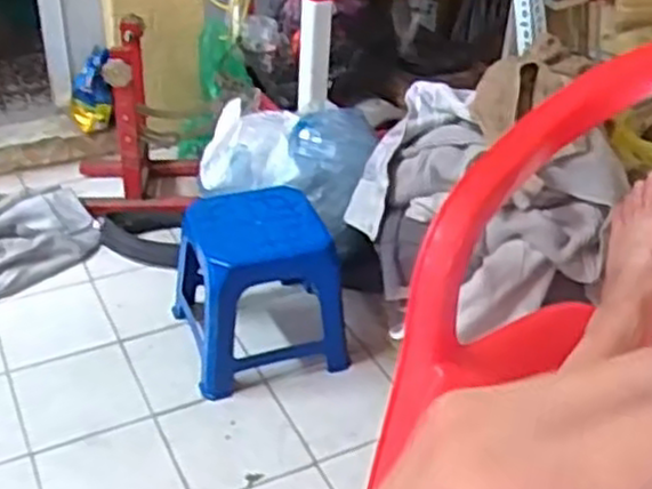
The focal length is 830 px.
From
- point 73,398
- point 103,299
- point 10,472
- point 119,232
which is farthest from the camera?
point 119,232

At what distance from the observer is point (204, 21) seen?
172.3 cm

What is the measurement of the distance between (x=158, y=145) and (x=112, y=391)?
2.116ft

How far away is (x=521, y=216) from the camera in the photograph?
4.113ft

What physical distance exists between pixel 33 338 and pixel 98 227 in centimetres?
30.5

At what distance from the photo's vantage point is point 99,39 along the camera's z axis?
5.933 ft

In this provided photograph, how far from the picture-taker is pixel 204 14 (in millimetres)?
1725

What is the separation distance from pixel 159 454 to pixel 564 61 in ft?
2.85

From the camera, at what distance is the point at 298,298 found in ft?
5.03

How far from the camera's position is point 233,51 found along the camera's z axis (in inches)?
67.60

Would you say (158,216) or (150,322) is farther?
(158,216)

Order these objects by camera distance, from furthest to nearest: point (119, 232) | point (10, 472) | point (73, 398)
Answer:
point (119, 232) → point (73, 398) → point (10, 472)

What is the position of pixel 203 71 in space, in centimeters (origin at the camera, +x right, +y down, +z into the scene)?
(-25.7, -36.4, 174.2)

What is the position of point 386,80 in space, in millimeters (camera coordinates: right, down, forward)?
(128, -347, 1768)

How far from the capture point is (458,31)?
1.81m

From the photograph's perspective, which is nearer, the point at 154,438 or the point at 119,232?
the point at 154,438

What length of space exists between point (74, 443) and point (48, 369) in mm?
163

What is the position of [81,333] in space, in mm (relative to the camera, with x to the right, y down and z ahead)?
(-427, 155, 1437)

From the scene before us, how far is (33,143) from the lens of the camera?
1.76m

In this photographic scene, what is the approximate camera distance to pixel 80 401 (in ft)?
4.33

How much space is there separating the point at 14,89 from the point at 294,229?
968 millimetres

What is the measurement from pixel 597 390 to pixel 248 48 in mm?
1583

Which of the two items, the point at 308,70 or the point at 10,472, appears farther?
the point at 308,70
